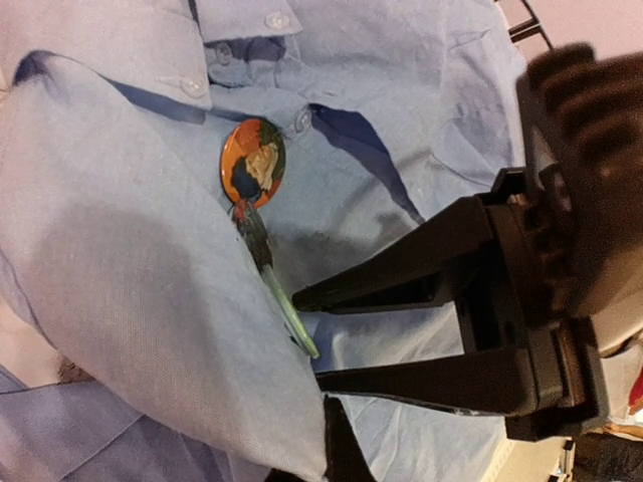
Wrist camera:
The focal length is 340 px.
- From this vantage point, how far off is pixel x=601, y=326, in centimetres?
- about 9.0 centimetres
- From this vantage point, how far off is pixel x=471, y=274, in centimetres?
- about 12.8 centimetres
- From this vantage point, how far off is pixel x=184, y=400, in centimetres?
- about 7.6 centimetres
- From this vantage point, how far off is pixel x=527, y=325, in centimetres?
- about 8.9 centimetres
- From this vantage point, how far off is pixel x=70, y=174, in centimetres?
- about 8.0 centimetres
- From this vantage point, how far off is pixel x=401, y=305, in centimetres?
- about 14.9 centimetres
